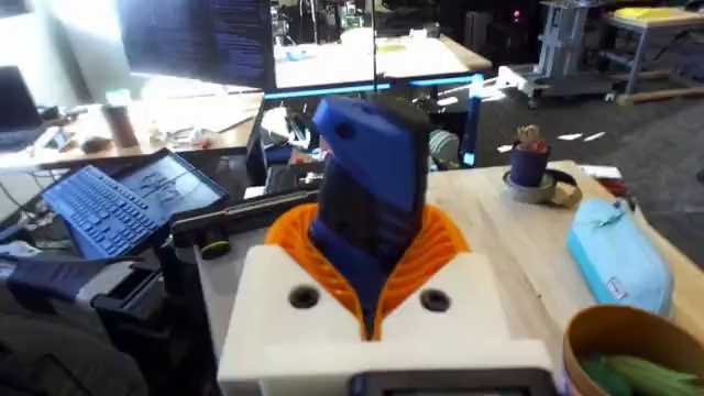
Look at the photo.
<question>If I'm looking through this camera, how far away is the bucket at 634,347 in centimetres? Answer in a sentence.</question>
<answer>Seen from the camera, the bucket at 634,347 lies at a depth of 47 cm.</answer>
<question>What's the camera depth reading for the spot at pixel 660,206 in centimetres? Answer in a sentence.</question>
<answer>The picture puts the spot at pixel 660,206 at a depth of 236 cm.</answer>
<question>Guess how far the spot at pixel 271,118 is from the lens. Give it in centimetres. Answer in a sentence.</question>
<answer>The z-distance from the camera to the spot at pixel 271,118 is 285 cm.</answer>
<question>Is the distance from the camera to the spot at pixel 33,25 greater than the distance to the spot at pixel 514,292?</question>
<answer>Yes.</answer>
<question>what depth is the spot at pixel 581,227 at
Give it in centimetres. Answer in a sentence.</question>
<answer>The camera is separated from the spot at pixel 581,227 by 68 cm.</answer>
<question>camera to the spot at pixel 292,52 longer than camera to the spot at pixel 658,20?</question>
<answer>No.</answer>
